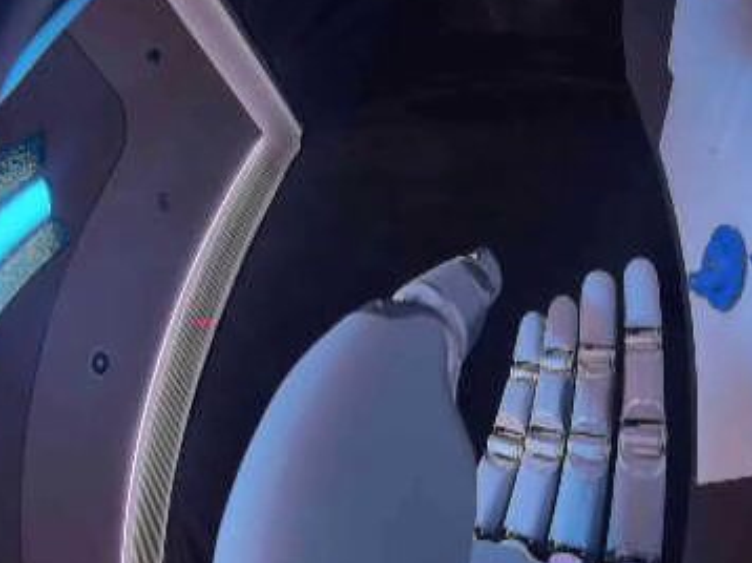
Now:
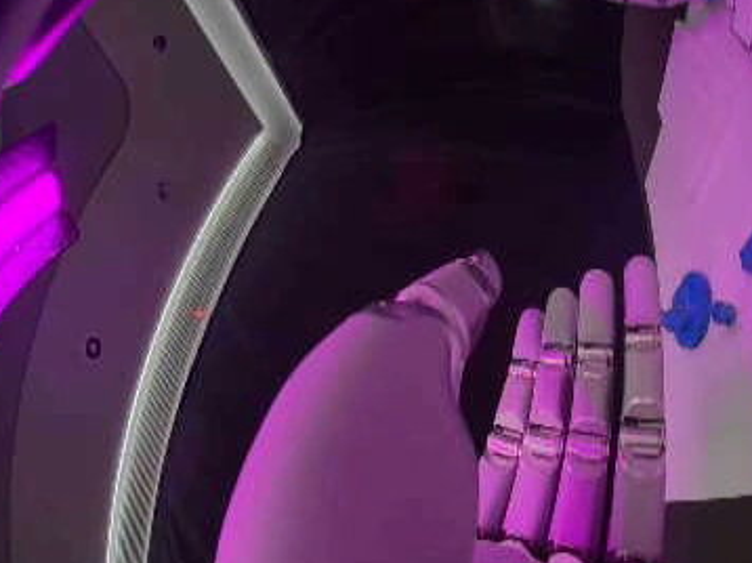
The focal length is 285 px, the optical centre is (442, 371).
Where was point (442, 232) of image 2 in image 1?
[447, 221]
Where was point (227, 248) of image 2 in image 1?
[231, 256]
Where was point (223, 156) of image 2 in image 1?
[223, 165]
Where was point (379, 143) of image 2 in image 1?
[379, 139]
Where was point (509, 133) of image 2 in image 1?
[511, 118]
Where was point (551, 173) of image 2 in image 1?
[556, 154]
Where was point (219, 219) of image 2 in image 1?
[222, 227]
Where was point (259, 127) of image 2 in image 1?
[258, 133]
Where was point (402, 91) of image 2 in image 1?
[400, 86]
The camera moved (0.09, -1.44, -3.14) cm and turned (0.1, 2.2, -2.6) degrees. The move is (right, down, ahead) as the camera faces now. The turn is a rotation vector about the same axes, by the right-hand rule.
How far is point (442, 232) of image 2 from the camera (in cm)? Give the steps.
In image 1: (447, 221)
Lens distortion: too large to triangulate
Depth by eye ≈ 85.5 cm
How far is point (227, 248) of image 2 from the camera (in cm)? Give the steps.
In image 1: (231, 256)
Lens distortion: too large to triangulate
Depth by eye ≈ 125.1 cm
